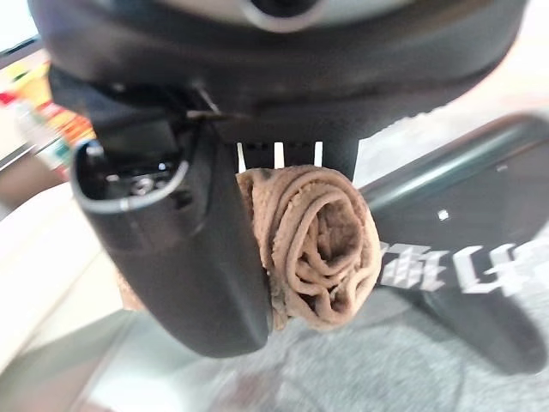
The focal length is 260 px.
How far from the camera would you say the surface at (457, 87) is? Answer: 5 cm.
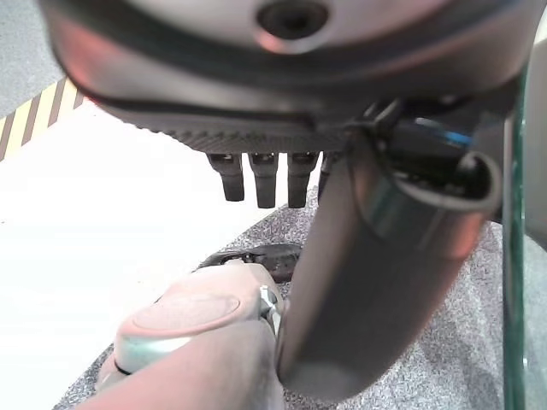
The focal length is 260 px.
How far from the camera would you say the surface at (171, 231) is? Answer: 47 cm.
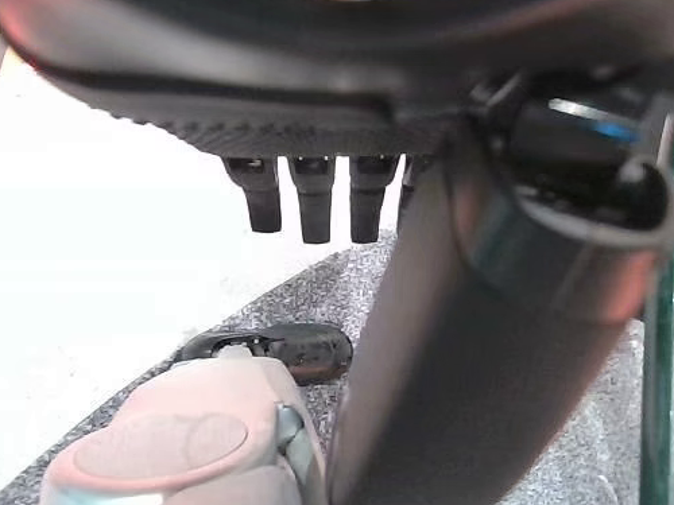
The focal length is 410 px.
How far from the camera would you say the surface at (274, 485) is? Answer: 15 cm.
